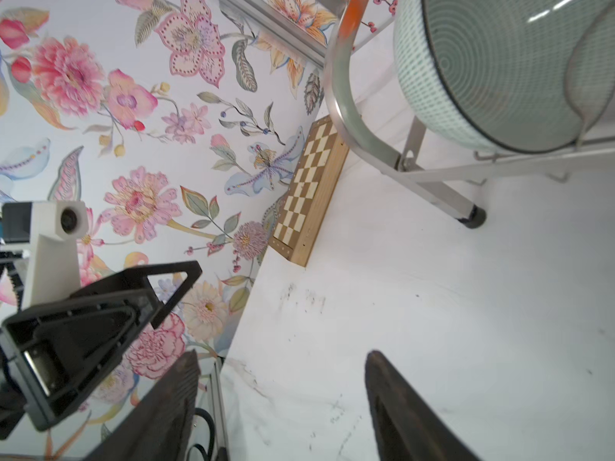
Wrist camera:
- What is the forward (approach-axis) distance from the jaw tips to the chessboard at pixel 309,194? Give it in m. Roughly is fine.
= 0.32
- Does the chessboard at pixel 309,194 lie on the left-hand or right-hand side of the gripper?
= right
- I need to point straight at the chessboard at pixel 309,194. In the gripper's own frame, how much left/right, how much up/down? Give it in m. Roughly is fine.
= right: 0.04, down: 0.06
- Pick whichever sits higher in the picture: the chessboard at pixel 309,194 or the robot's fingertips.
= the chessboard at pixel 309,194
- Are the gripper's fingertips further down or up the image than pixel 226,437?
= up
